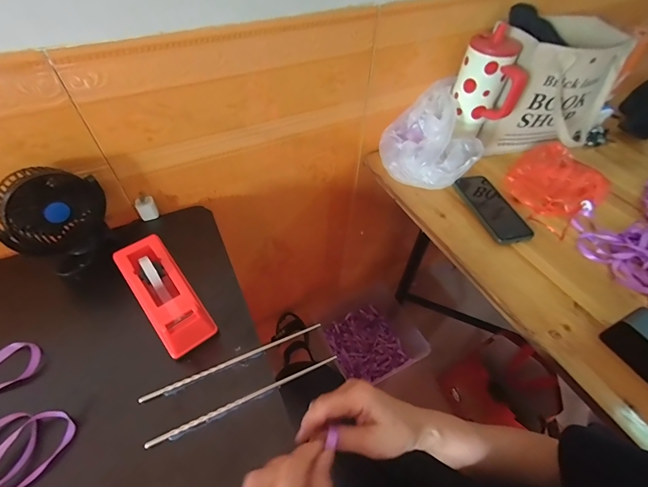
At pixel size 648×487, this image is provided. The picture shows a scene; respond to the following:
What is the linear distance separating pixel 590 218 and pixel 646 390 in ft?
1.033

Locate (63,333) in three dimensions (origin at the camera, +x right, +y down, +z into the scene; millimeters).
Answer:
(-360, 125, 453)

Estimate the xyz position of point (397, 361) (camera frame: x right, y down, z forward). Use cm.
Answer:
(26.0, 42.0, 116.6)

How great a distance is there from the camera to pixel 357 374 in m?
1.095

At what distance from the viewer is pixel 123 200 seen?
1.760ft

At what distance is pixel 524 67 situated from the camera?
1.992 feet

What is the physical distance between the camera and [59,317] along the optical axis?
479 mm

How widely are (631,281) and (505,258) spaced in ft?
0.618

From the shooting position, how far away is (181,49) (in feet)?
1.397

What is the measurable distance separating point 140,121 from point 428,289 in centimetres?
119.9

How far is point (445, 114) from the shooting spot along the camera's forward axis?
2.077 ft

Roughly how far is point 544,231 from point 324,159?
427mm

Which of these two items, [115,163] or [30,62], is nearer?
[30,62]

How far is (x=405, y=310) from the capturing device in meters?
1.184

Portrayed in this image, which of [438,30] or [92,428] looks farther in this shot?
[438,30]

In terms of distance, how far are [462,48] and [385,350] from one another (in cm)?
93.2

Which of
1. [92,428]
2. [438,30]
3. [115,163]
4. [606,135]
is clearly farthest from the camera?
[606,135]

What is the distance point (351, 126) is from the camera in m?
0.649

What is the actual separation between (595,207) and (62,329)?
921 mm

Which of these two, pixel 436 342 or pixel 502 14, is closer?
pixel 502 14

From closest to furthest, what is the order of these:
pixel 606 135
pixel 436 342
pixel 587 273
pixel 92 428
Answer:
pixel 92 428 < pixel 587 273 < pixel 606 135 < pixel 436 342

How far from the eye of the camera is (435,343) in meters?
1.143

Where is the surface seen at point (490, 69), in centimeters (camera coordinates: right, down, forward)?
(29.6, -30.9, 58.1)
